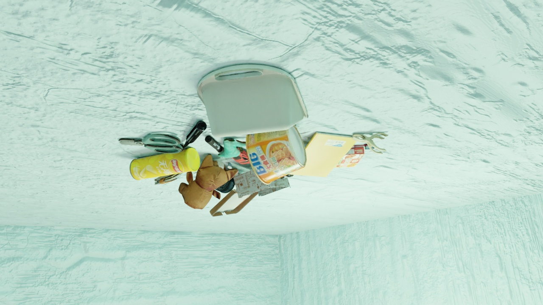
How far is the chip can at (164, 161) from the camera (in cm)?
118.2
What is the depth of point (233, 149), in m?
1.095
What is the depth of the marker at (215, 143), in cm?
111.7
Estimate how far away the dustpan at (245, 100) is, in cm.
84.4
